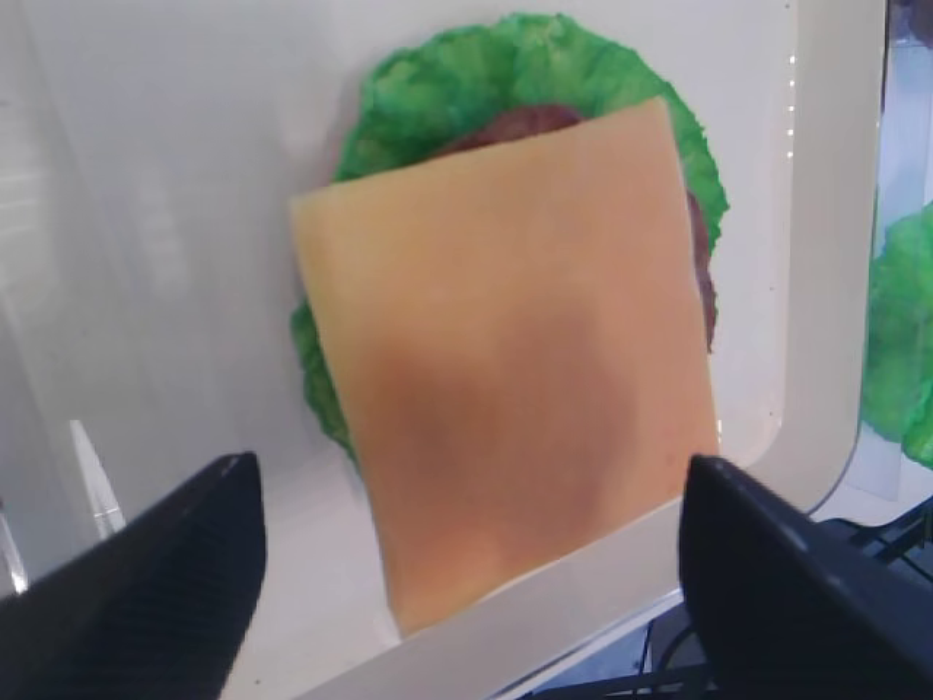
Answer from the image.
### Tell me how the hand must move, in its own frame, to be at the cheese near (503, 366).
0.006 metres to the right; 0.011 metres up; 0.022 metres forward

